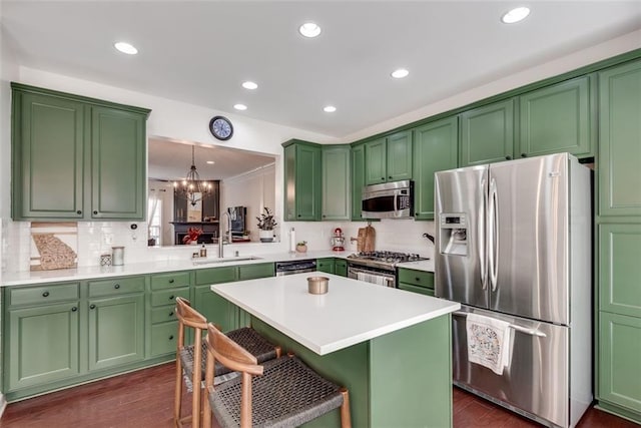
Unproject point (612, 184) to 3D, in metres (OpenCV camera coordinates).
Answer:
(1.98, -0.20, 2.07)

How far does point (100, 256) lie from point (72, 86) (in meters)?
1.64

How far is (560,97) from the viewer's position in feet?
7.52

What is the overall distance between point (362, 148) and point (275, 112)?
4.05 feet

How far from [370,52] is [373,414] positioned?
243cm

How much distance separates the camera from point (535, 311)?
202 centimetres

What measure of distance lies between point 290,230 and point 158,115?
2159 millimetres

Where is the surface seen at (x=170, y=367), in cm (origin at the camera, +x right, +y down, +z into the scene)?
(-141, 144, 286)

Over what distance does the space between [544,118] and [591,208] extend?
76cm

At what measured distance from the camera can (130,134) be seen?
2949mm

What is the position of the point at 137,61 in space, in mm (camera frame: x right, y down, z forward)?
(-1542, -1284, 2572)

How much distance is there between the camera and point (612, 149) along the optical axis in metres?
2.06

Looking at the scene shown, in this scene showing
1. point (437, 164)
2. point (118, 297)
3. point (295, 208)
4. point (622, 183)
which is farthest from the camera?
point (295, 208)

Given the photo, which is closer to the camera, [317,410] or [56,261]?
[317,410]

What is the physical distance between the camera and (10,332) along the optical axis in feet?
7.35

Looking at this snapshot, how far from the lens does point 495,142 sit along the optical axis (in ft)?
8.80

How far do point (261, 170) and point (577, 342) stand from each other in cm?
590

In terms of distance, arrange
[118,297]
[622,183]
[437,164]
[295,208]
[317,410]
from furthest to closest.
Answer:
1. [295,208]
2. [437,164]
3. [118,297]
4. [622,183]
5. [317,410]

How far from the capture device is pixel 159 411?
220 centimetres

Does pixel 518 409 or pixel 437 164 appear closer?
pixel 518 409

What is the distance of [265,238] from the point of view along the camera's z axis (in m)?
4.27

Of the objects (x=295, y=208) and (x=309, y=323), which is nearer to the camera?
(x=309, y=323)

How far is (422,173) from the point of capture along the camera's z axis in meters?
3.36
